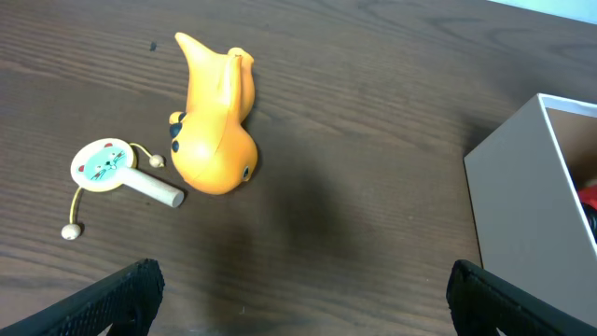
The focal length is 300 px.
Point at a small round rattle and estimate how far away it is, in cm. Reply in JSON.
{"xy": [104, 162], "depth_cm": 26.0}
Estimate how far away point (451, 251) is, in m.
0.27
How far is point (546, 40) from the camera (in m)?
0.47
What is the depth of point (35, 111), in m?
0.28
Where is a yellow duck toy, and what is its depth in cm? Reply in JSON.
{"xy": [215, 148], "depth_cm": 22.1}
